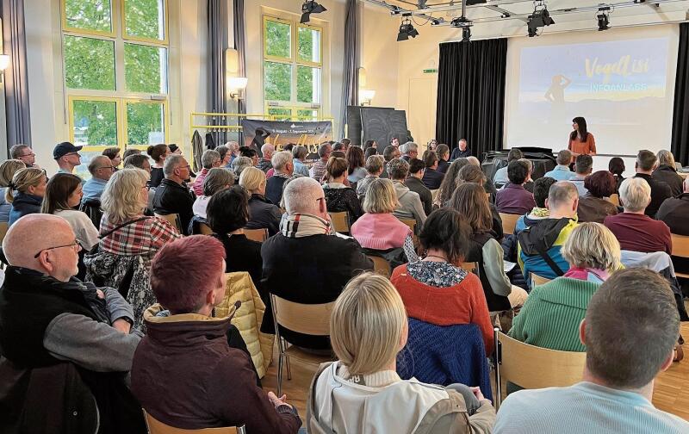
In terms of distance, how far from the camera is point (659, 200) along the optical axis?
589 centimetres

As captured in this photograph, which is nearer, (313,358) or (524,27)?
(313,358)

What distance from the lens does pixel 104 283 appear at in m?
2.97

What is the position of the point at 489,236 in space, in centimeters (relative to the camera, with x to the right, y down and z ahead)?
(87, 12, 345)

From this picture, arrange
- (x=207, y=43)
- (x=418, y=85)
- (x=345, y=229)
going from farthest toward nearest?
(x=418, y=85)
(x=207, y=43)
(x=345, y=229)

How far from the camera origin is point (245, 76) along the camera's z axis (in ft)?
38.6

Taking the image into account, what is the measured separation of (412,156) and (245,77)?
4844mm

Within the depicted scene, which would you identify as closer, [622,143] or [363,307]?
[363,307]

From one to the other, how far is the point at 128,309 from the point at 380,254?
6.42 ft

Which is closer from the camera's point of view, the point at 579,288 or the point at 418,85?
the point at 579,288

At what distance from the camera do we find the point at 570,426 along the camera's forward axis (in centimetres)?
118

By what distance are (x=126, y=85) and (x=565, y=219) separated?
8935 mm

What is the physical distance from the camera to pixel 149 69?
10.7 m

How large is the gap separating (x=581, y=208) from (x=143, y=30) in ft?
28.4

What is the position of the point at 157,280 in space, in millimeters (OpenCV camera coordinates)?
(-578, 195, 1774)

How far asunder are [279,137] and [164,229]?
335 inches

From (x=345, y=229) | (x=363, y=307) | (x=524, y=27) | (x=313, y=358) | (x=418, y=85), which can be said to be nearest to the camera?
(x=363, y=307)

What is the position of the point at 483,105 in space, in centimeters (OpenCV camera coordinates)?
(351, -281, 1450)

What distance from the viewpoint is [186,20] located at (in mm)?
10805

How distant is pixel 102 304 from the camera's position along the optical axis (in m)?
2.21

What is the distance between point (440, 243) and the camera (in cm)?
258

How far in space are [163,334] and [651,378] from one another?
126cm

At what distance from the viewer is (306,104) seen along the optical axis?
13648mm
